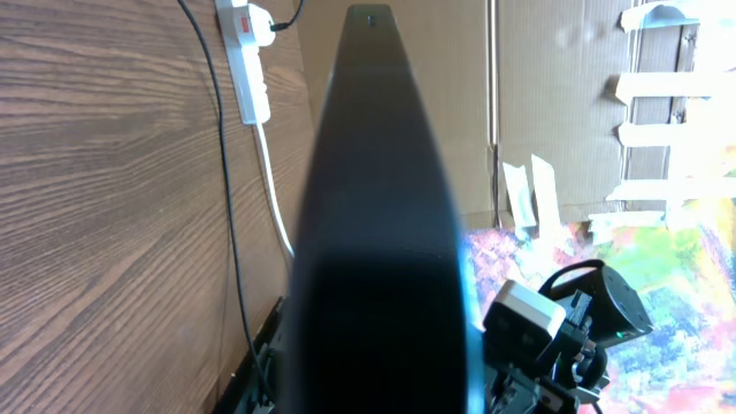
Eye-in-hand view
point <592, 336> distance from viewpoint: 301 millimetres
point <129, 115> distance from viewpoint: 316 millimetres
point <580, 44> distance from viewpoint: 830 millimetres
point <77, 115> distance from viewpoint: 267 millimetres
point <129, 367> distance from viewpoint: 294 millimetres
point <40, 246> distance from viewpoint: 234 millimetres
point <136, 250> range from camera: 313 millimetres
